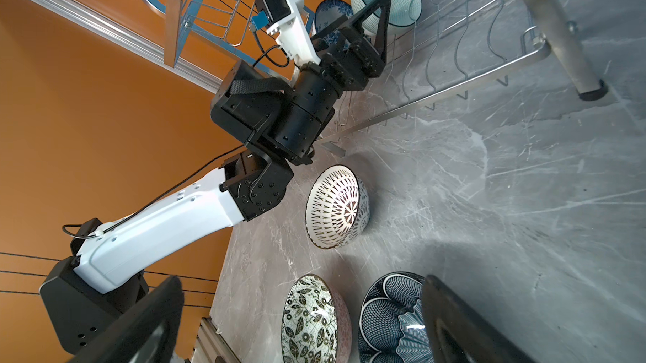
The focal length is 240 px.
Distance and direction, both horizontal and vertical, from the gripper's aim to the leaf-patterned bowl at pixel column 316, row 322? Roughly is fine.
Right by 1 inch, then down by 11 inches.

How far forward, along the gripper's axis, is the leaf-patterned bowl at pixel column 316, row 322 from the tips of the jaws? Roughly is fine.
6 inches.

